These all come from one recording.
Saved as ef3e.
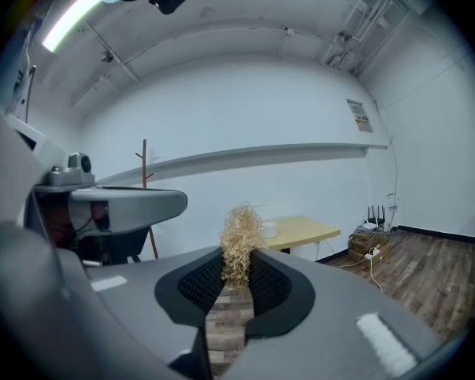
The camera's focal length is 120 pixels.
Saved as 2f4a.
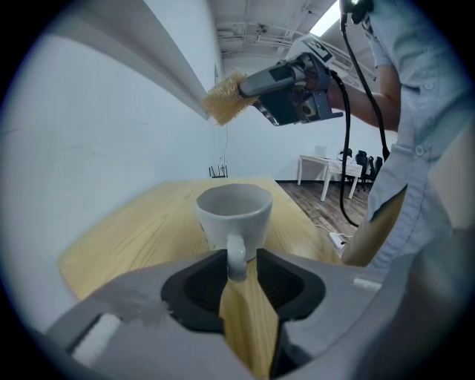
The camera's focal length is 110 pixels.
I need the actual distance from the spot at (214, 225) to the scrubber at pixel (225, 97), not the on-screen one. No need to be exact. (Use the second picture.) about 6 inches
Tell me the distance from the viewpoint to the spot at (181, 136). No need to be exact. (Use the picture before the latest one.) about 42 inches
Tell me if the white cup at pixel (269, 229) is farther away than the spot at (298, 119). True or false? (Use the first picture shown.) false
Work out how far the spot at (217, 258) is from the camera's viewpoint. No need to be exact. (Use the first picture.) about 3 inches
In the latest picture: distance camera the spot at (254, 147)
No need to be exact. about 92 inches
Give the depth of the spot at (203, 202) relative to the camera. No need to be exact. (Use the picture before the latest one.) about 47 inches
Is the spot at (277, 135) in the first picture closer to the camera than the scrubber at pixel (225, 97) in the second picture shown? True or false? false
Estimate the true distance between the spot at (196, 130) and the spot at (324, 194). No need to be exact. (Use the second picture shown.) about 83 inches
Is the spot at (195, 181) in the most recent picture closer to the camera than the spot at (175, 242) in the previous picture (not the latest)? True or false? true
